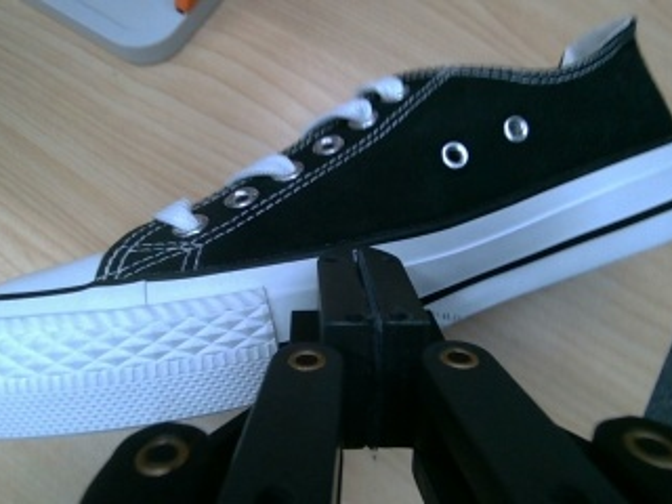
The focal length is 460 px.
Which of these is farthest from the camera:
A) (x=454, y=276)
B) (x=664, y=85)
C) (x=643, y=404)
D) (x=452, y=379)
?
(x=664, y=85)

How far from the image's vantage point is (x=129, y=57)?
0.215m

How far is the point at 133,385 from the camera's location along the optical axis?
0.326 ft

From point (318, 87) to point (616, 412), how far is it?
19.7 centimetres

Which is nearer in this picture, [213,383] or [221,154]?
[213,383]

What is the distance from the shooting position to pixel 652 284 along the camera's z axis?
21.1 centimetres

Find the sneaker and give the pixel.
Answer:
[418, 179]

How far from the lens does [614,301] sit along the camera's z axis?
0.207m

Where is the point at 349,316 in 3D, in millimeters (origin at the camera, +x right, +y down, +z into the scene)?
(2, 11, 80)

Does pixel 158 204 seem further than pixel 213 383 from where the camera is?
Yes

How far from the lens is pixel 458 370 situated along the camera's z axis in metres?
0.069

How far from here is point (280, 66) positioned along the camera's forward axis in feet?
0.741

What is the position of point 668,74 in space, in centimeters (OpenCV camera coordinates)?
(17.2, -9.2, 24.3)

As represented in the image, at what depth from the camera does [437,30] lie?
239 millimetres

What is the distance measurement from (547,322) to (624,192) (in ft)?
0.304

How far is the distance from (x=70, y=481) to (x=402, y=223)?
15.9 centimetres

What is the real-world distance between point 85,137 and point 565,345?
0.235 m

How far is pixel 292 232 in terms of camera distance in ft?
0.407
